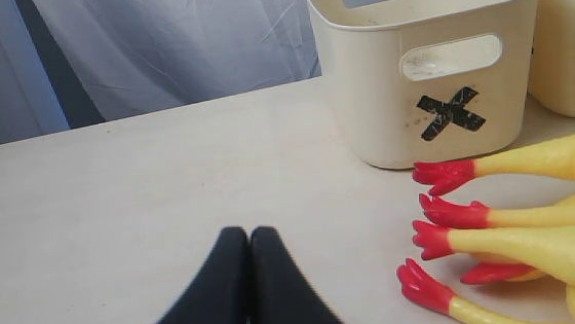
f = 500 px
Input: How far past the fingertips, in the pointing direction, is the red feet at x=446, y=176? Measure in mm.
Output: About 192mm along the axis.
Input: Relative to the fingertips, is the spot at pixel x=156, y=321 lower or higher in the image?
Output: In the image, the spot at pixel x=156, y=321 appears lower than the fingertips.
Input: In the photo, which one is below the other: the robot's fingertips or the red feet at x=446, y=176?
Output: In the photo, the robot's fingertips are below the red feet at x=446, y=176.
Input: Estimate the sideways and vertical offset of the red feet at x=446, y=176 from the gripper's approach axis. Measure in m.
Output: Go 0.127m right and 0.072m down.
